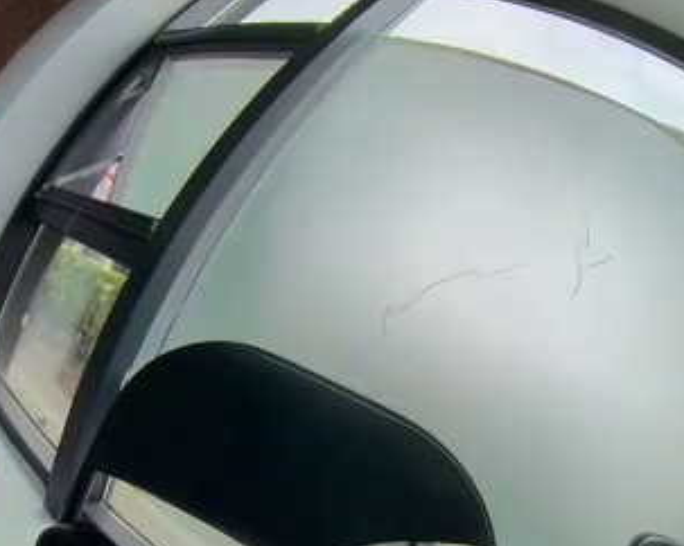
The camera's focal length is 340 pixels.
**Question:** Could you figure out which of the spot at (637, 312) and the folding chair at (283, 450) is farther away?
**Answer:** the spot at (637, 312)

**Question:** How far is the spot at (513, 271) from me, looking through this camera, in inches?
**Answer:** 24.8 in

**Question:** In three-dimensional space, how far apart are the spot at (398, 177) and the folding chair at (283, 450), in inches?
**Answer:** 26.1 in

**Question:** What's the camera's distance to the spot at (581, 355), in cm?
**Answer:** 52.5 cm

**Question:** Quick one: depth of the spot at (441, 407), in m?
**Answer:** 0.556 m

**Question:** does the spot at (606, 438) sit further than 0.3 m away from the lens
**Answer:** yes

